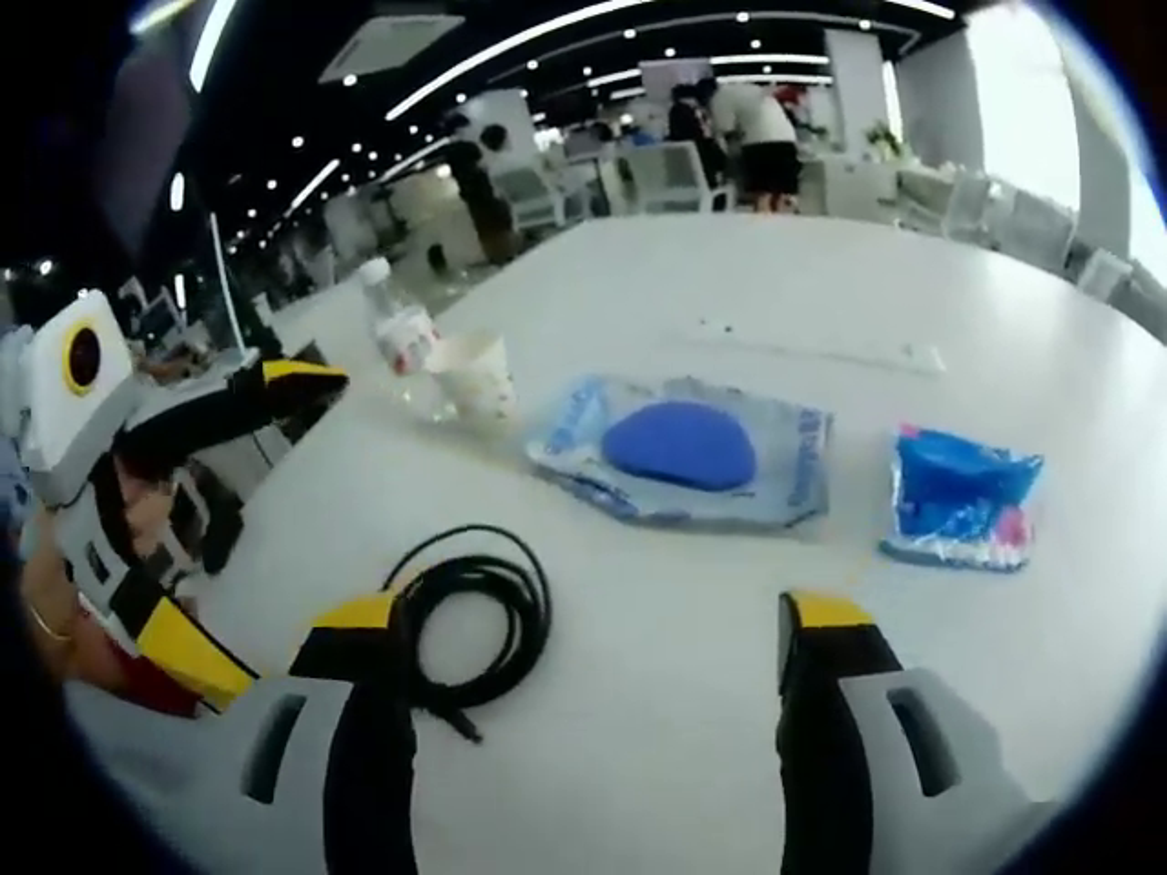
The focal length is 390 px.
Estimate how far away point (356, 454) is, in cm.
37.8
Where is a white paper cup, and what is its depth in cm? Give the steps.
Pixel: (487, 400)
Opposite edges: (439, 388), (507, 372)
Span in pixels = √((507 - 439)² + (388 - 372)²) = 70 px
True span ≈ 5.8 cm
Depth = focal length · true span / span in pixels = 390 · 5.8 / 70 = 32.3 cm
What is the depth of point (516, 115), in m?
3.674
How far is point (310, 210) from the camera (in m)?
3.337
